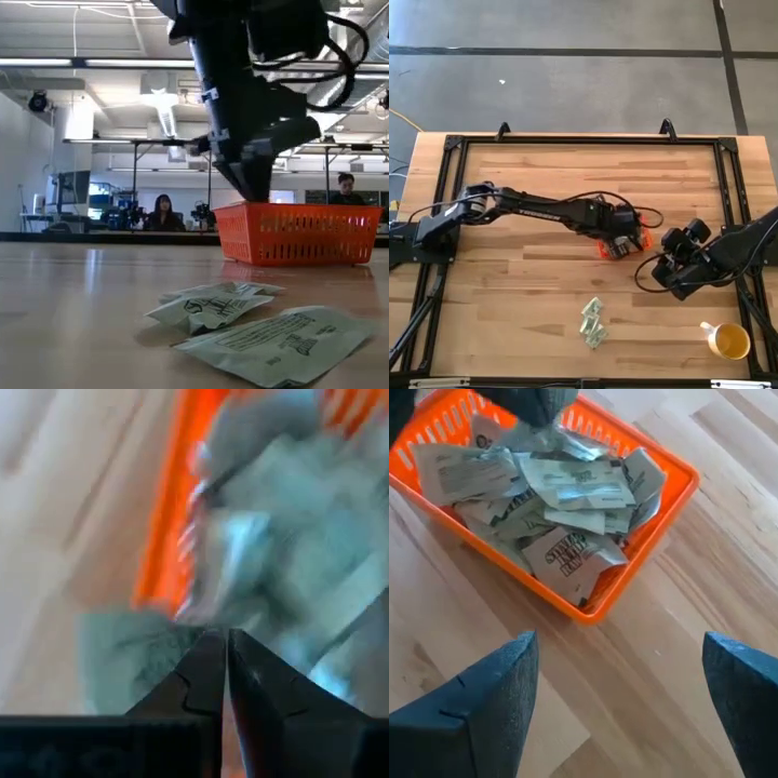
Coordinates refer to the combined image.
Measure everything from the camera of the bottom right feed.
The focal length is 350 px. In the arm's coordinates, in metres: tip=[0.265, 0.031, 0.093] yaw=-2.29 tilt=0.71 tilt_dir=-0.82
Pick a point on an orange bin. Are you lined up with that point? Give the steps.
Orange bin: at (643, 518)
Spot straight below the gripper: (593, 678)
Gap right in the image ≈ 0.026 m
Gap up in the image ≈ 0.086 m
Image right, in the arm's axes = (cos(yaw), sin(yaw)) = (cos(-2.29), sin(-2.29)) = (-0.659, -0.752)
Image up, in the arm's axes = (-sin(yaw), cos(yaw)) = (0.752, -0.659)
Move = gap right * image right + gap up * image up = 0.026 * (-0.659, -0.752) + 0.086 * (0.752, -0.659) = (0.048, -0.076) m
Target = tip + move = (0.265, 0.031) + (0.048, -0.076) = (0.313, -0.045) m
Length of the move = sqrt(0.048^2 + (-0.076)^2) = 0.090 m
Lined up (within 0.02 m)? 0.090 >= 0.02, so no
